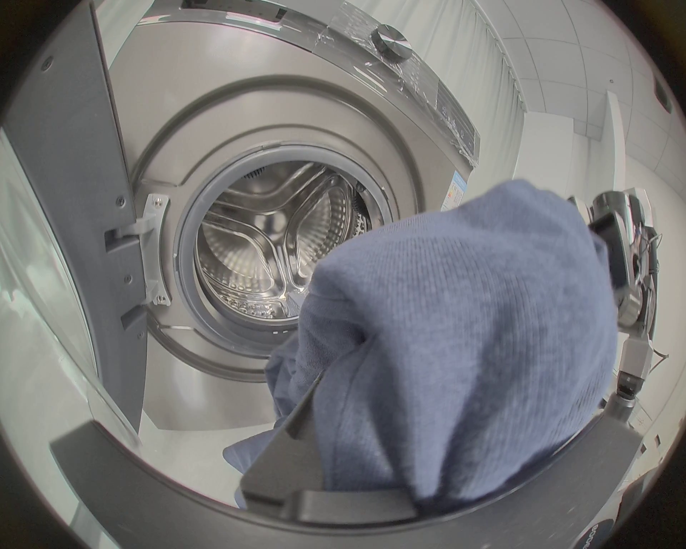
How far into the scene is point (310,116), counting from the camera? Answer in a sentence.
Its depth is about 16.5 centimetres.
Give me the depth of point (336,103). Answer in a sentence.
The camera is 16.7 centimetres from point (336,103).
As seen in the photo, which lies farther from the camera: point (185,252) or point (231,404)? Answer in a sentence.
The more distant is point (231,404).
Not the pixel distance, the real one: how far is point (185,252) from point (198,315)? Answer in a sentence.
I get 8.7 centimetres.
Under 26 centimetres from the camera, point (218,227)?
No
